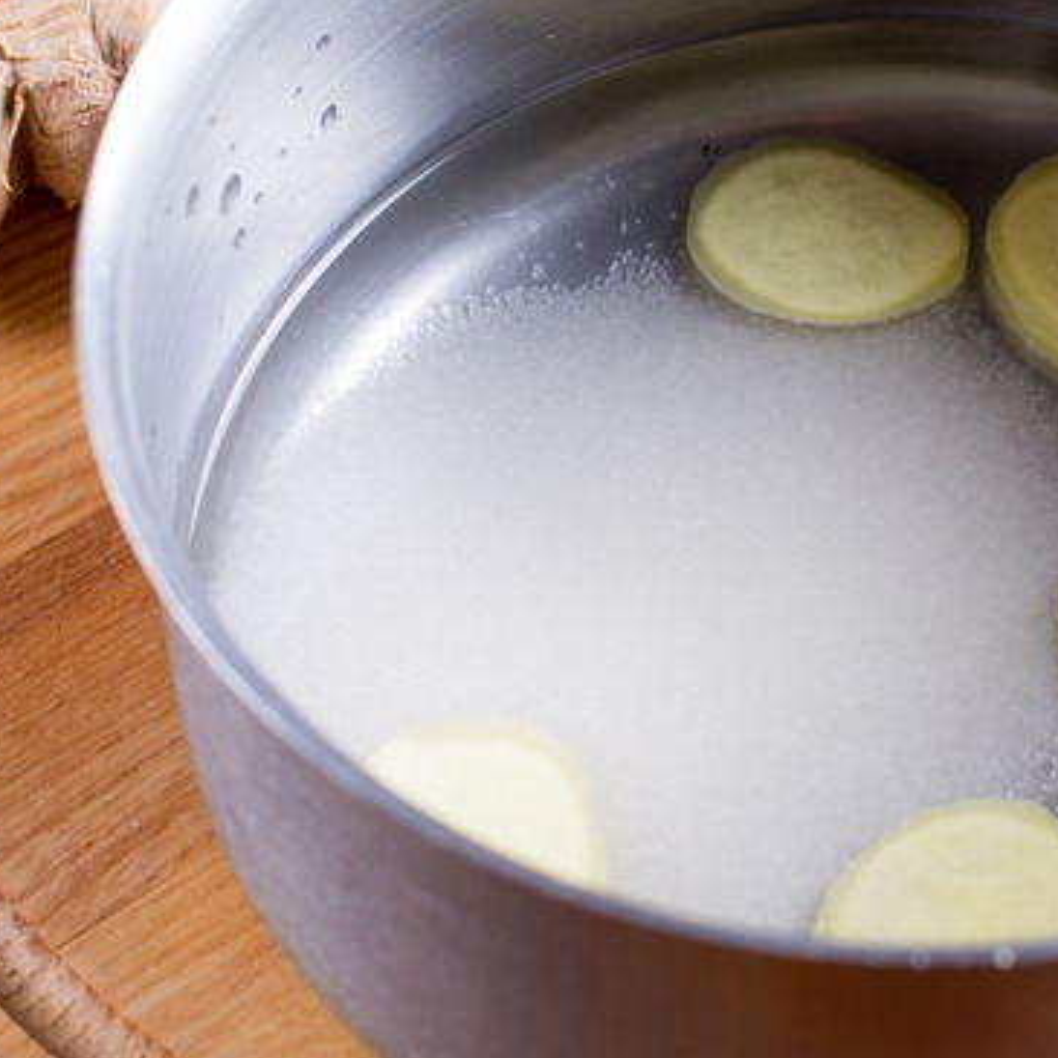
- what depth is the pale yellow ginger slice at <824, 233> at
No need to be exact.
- Approx. 13in
